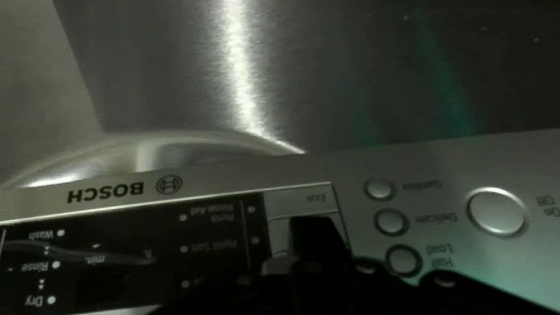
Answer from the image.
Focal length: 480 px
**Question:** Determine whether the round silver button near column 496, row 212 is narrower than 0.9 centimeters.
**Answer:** no

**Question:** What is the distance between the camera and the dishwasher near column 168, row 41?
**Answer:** Its depth is about 33.4 centimeters.

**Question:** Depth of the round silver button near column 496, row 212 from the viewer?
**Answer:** Approximately 18.6 centimeters.

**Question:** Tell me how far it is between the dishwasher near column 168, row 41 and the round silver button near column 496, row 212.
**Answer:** approx 23.7 centimeters

